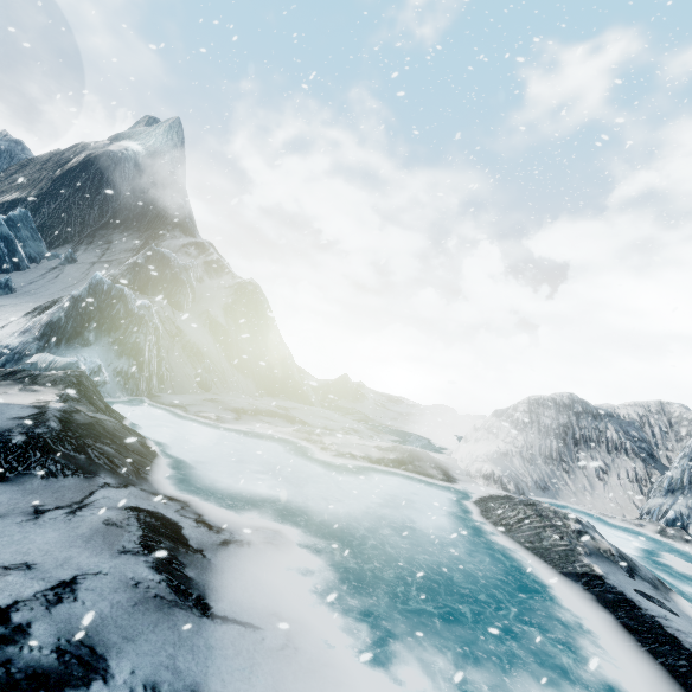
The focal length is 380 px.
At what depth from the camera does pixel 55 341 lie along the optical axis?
59.9 ft

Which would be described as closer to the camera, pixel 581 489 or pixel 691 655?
pixel 691 655

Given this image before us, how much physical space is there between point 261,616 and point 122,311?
21816 millimetres

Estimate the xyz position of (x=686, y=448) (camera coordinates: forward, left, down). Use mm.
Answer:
(18711, -16192, 4891)

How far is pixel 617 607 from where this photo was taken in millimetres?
7155

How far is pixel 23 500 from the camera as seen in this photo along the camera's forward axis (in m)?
5.84

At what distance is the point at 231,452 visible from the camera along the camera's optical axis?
1358 centimetres

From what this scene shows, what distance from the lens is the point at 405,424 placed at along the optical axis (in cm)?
3605

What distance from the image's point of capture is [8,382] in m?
11.8

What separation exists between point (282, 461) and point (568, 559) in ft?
29.2

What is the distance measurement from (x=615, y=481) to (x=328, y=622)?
18.8 metres

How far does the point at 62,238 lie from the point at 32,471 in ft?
124

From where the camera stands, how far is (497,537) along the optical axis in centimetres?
1009

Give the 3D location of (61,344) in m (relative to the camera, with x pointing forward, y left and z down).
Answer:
(18.38, 14.23, -0.08)

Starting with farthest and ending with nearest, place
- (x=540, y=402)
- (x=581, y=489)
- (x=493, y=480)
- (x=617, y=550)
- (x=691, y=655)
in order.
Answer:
(x=540, y=402), (x=581, y=489), (x=493, y=480), (x=617, y=550), (x=691, y=655)

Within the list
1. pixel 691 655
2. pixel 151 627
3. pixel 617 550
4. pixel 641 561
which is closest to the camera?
pixel 151 627

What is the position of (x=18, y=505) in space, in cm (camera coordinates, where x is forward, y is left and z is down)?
(565, 504, 245)

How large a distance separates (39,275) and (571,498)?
127 feet

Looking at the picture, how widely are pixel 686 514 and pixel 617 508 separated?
225cm

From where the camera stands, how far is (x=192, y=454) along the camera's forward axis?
12.1m

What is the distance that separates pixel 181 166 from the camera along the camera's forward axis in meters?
52.4

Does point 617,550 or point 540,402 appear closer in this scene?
point 617,550

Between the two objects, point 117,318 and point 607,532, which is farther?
point 117,318
